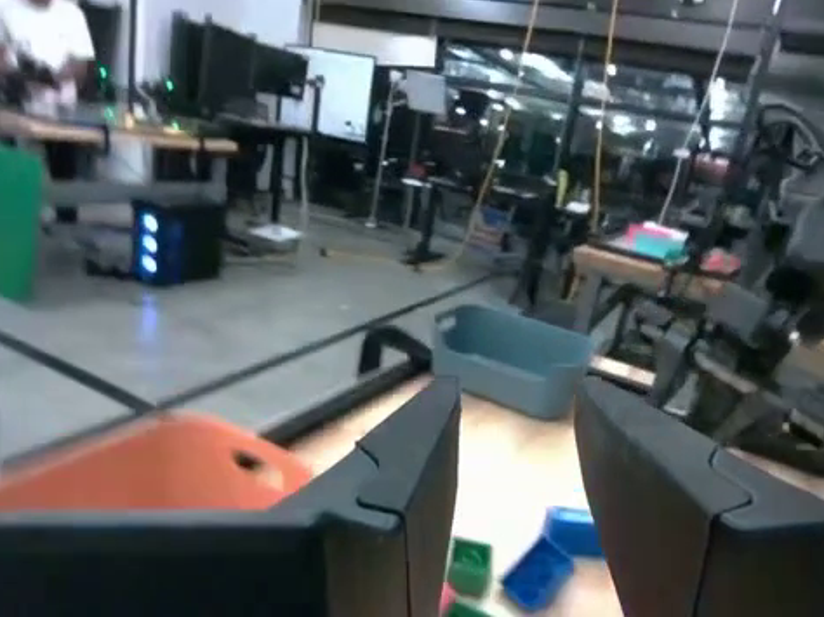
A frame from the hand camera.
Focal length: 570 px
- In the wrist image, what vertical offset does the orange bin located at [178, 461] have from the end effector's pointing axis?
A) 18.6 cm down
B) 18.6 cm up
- A
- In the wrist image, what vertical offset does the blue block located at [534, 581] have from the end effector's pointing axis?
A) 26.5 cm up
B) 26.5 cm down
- B
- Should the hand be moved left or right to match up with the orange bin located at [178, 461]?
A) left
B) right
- A
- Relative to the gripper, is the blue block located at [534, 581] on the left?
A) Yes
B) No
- B
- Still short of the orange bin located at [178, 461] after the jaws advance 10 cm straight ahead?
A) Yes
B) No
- A
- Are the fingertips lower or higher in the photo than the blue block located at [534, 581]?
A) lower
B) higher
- B
